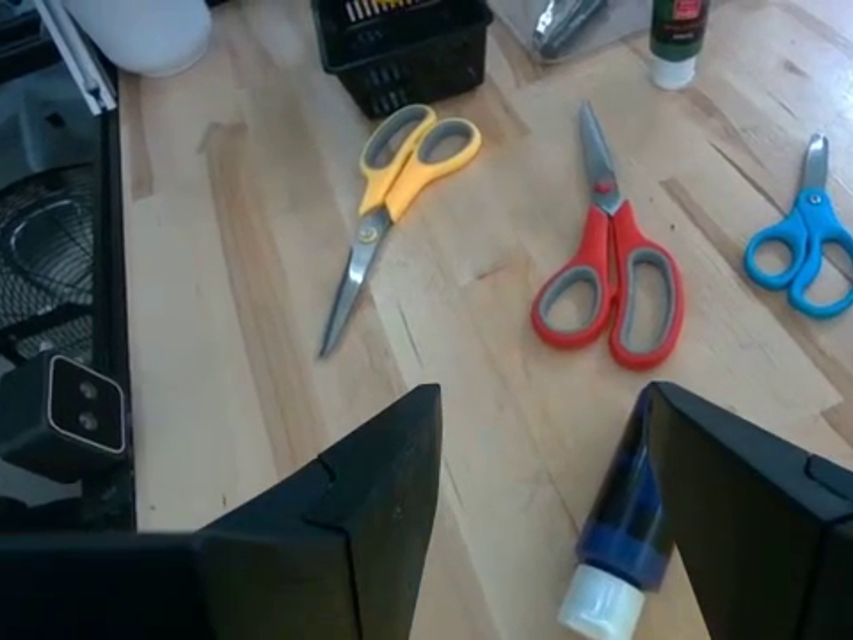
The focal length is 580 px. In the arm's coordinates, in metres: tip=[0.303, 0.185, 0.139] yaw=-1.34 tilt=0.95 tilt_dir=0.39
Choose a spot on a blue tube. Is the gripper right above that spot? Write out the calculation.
Blue tube: at (628, 518)
Where the gripper would land: (603, 546)
Gap right in the image ≈ 0.011 m
Gap up in the image ≈ 0.010 m
Image right, in the arm's axes = (cos(yaw), sin(yaw)) = (cos(-1.34), sin(-1.34)) = (0.229, -0.973)
Image up, in the arm's axes = (-sin(yaw), cos(yaw)) = (0.973, 0.229)
Move = gap right · image right + gap up · image up = 0.011 · (0.229, -0.973) + 0.010 · (0.973, 0.229) = (0.012, -0.008) m
Target = tip + move = (0.303, 0.185) + (0.012, -0.008) = (0.315, 0.177) m
Length of the move = √(0.012² + (-0.008)²) = 0.014 m
Lined up (within 0.02 m)? 0.014 < 0.02, so yes
